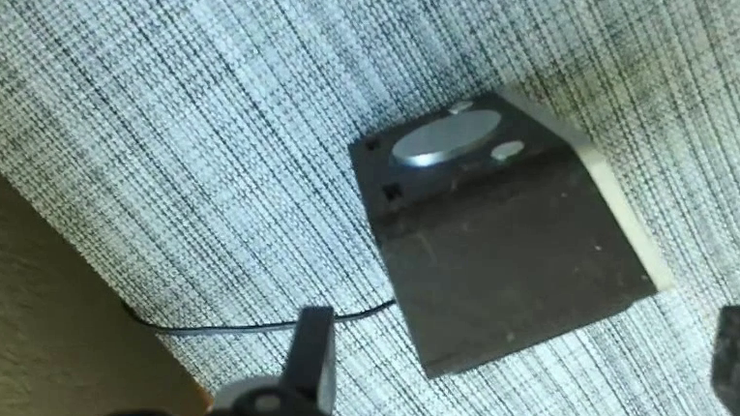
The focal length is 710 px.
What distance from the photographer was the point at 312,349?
0.13 metres

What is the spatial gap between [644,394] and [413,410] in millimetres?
119

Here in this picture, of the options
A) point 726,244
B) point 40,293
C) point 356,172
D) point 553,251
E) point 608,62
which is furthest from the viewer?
point 40,293

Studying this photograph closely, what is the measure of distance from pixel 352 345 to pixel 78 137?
0.477 feet

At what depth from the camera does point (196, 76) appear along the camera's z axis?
0.28 meters

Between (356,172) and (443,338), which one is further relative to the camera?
(356,172)

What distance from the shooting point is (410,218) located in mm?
202

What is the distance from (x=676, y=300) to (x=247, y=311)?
0.20 m

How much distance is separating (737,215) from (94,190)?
0.28 meters

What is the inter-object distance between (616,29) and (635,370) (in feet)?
0.55

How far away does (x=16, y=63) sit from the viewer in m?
0.27

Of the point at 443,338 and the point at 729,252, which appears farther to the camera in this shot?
the point at 729,252

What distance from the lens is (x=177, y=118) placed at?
283 millimetres

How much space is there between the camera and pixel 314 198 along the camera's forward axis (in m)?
0.30

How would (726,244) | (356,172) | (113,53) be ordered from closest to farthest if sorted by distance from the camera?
(356,172) → (113,53) → (726,244)

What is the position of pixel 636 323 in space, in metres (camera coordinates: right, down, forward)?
(0.130, 0.056, 0.339)

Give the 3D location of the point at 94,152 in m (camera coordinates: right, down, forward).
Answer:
(-0.108, -0.022, 0.284)

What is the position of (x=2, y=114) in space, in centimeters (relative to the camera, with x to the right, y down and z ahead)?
(-13.9, -3.5, 27.6)

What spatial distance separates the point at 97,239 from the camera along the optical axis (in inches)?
11.67

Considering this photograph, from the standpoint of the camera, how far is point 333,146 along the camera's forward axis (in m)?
0.29

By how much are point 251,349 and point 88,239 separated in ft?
0.28

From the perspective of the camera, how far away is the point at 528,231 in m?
0.20

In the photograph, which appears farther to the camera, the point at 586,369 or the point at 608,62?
the point at 586,369
